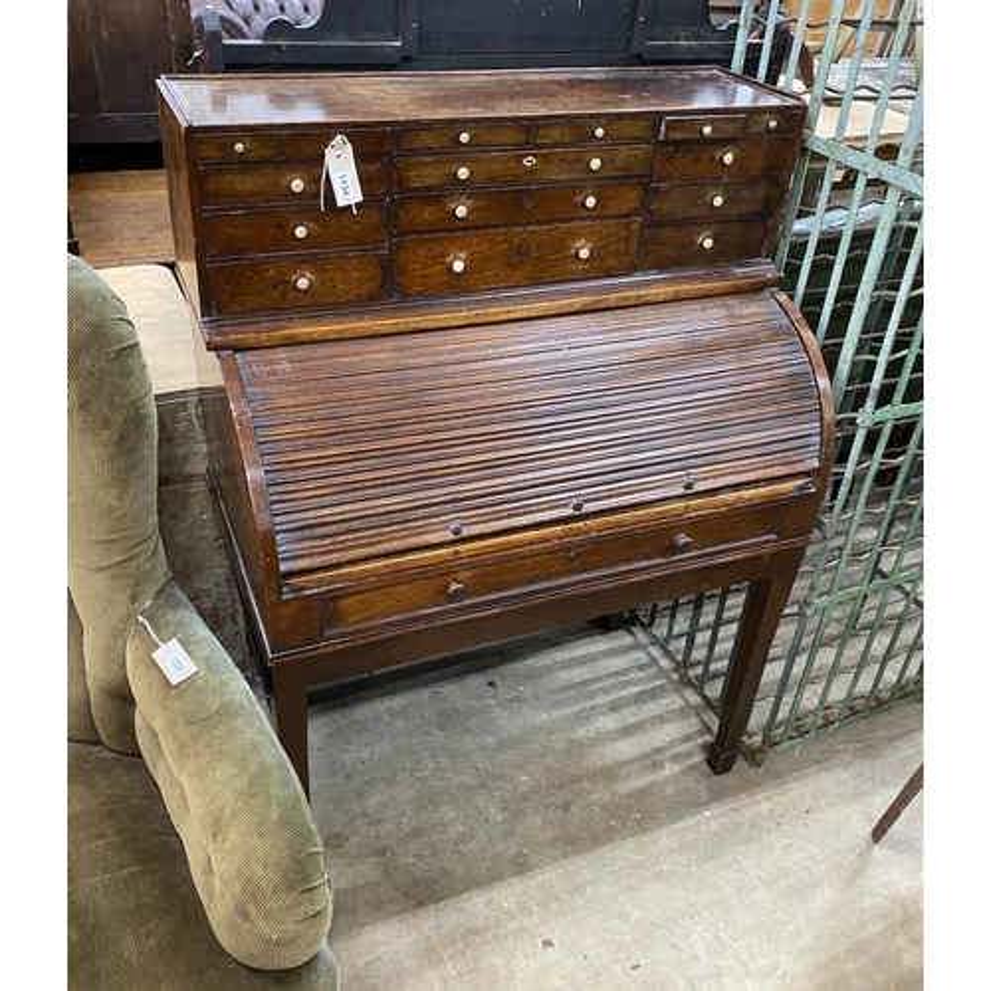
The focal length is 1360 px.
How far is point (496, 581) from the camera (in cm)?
202.0
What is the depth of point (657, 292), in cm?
216.8
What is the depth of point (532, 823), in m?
2.45
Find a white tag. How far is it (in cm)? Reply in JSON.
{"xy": [341, 173], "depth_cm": 190.5}
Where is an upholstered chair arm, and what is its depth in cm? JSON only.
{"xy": [230, 795], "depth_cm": 169.0}
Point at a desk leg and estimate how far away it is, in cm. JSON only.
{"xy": [752, 659], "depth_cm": 240.6}
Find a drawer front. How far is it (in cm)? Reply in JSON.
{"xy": [553, 567], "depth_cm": 205.2}
